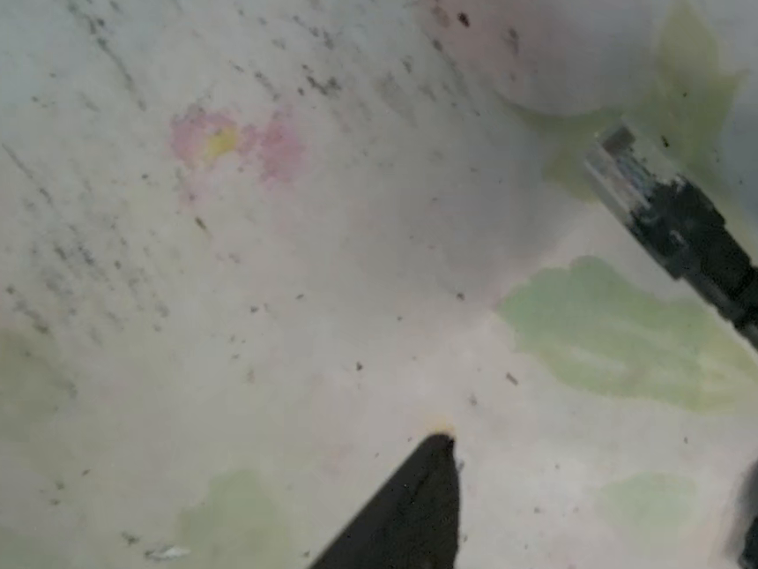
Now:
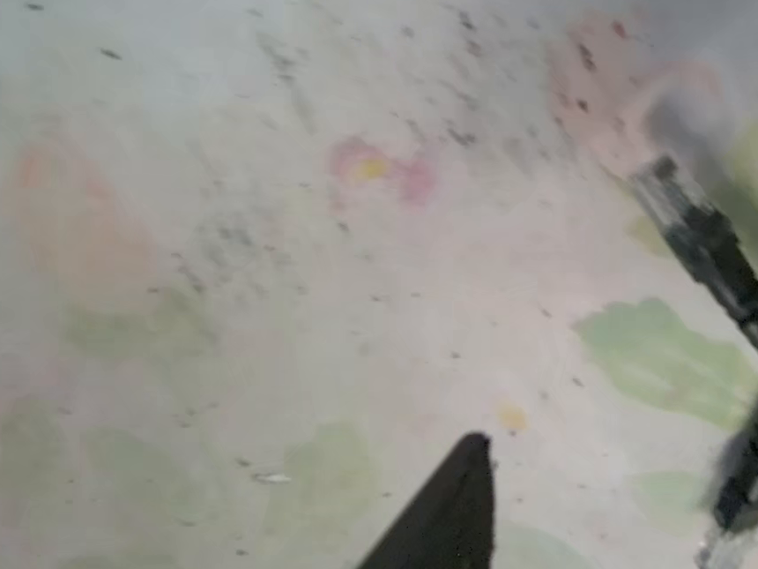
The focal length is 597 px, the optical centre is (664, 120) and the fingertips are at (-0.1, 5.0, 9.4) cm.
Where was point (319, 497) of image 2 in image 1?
[227, 568]
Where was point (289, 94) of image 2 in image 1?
[109, 63]
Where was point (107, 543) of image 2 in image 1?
out of view
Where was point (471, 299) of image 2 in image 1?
[368, 291]
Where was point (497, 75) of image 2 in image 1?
out of view
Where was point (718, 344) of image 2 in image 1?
[674, 304]
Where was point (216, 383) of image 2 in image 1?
[83, 444]
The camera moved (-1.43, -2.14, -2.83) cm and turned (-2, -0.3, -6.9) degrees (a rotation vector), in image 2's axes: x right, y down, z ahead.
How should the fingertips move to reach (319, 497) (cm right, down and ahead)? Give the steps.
Match in image 1: (227, 568)
Lens distortion: small
With the camera's turn undone = (227, 568) rotated by (2, 0.3, 6.9) degrees = (194, 481)
Parallax in x = 194 - 319 = -125 px
Pixels from centre = 194 - 664 = -470 px
Depth = (focal length * move right - pixels from centre * move ahead) / parallax = (597 * (-1.43) - (-470) * (-2.83)) / (-125) = (-853.71 - 1330.1) / (-125) = -2183.81 / (-125) = 17.5 cm
Right of the camera: about -10.2 cm
Down from the camera: about 10.4 cm
Offset = (right, down, depth) - fingertips = (-10.2, 10.4, 17.5) - (-0.1, 5.0, 9.4) = (-10.1, 5.4, 8.1) cm
Would the fingertips close on that exact spot? no
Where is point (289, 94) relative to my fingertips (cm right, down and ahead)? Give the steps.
Match in image 1: (109, 63)
Lens distortion: small
With the camera's turn undone = (109, 63) rotated by (2, 0.3, 6.9) degrees = (124, -24)
Parallax in x = 124 - 289 = -165 px
Pixels from centre = 124 - 664 = -540 px
Depth = (focal length * move right - pixels from centre * move ahead) / parallax = (597 * (-1.43) - (-540) * (-2.83)) / (-165) = (-853.71 - 1528.2) / (-165) = -2381.91 / (-165) = 14.4 cm
Right of the camera = (x - centre x) * depth / focal length = (289 - 664) * 14.4 / 597 = -9.0 cm
Down from the camera = (y - centre y) * depth / focal length = (94 - 120) * 14.4 / 597 = -0.6 cm
Offset = (right, down, depth) - fingertips = (-9.0, -0.6, 14.4) - (-0.1, 5.0, 9.4) = (-8.9, -5.6, 5.0) cm
Would the fingertips close on that exact spot? no
